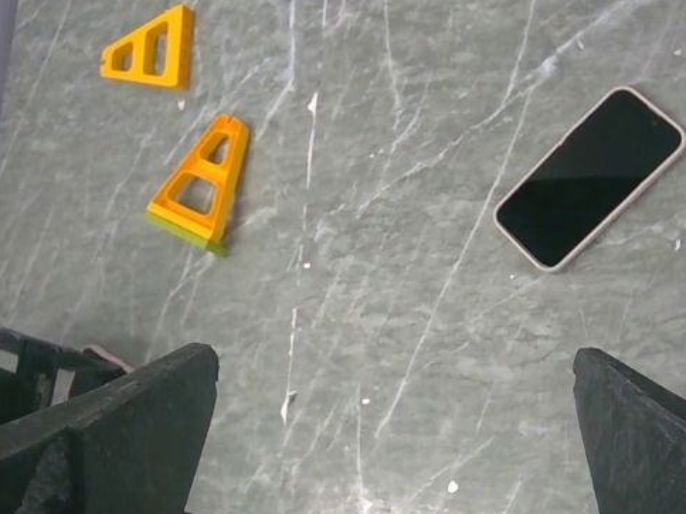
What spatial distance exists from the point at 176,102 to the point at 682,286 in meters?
0.563

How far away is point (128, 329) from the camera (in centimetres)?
71.1

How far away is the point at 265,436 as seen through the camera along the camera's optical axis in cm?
59.8

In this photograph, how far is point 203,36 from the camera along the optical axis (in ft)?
2.364

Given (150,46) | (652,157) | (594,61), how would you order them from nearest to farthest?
(652,157) < (594,61) < (150,46)

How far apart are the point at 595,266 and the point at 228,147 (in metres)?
0.387

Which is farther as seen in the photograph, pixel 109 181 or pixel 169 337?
pixel 109 181

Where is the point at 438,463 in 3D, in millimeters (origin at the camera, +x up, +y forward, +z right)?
(-175, 508, 81)

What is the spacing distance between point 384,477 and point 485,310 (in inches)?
6.74

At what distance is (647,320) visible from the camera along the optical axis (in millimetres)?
442

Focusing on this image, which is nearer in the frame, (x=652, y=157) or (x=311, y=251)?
(x=652, y=157)

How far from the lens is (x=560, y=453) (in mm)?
459

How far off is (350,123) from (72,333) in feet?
1.371

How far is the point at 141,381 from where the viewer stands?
4.65 inches

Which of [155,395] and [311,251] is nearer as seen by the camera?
[155,395]

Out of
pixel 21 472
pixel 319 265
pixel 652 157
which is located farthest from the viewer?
pixel 319 265

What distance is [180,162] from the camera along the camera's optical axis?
2.324 ft

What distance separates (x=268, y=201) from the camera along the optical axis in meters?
0.639

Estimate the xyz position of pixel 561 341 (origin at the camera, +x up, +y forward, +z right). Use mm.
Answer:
(-68, 472, 174)

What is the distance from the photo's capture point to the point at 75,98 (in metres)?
0.816

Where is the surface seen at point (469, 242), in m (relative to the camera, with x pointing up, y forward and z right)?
(0.012, 0.524, 0.110)

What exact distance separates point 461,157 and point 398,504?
30.7 centimetres

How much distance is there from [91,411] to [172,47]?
68.5 cm
